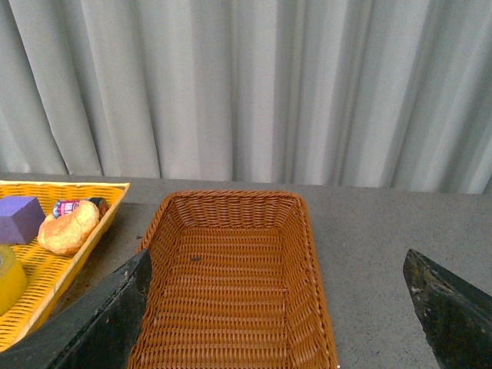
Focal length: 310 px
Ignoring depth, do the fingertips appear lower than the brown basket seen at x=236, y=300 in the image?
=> No.
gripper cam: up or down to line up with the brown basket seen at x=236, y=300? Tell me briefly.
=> Down.
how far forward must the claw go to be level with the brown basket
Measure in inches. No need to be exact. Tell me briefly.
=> 8 in.
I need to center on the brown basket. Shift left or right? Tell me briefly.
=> It's left for the brown basket.
